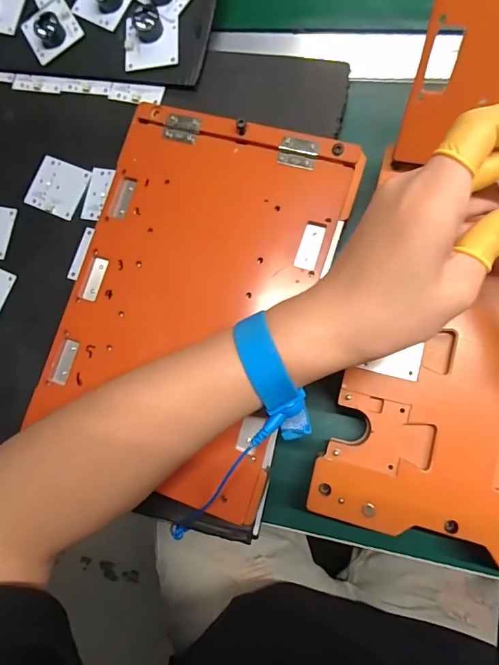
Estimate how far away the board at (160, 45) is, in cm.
32.6
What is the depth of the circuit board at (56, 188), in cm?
33.6
